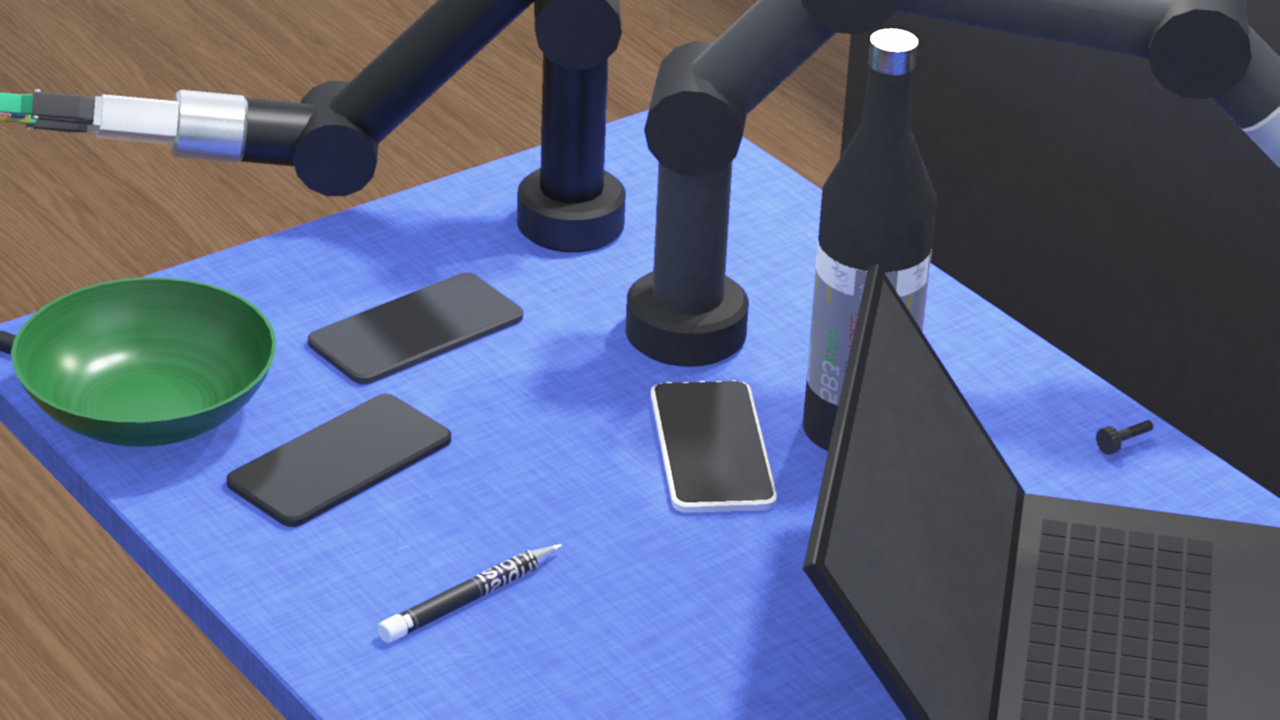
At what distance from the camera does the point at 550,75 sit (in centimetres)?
221.4

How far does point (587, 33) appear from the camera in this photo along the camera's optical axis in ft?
7.13

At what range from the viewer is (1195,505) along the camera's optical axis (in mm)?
2036

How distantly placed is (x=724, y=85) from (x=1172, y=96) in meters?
0.42

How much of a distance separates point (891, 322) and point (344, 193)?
1.726 ft

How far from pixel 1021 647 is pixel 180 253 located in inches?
72.32

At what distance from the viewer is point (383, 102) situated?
7.333 feet

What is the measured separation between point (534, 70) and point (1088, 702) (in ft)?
7.23

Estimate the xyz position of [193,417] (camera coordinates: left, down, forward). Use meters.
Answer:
(0.294, 0.038, 1.992)

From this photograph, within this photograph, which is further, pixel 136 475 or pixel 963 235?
pixel 963 235

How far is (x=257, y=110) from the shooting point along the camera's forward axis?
88.61 inches

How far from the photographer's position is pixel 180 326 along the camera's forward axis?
212.7 centimetres

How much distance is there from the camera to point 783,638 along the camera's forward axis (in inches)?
74.87

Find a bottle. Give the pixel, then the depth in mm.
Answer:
[869,226], 1965 mm

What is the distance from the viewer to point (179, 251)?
3.53 meters

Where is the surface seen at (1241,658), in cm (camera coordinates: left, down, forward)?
(-37.4, 18.6, 188.4)

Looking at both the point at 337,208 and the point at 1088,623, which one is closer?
the point at 1088,623

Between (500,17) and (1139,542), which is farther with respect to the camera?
(500,17)
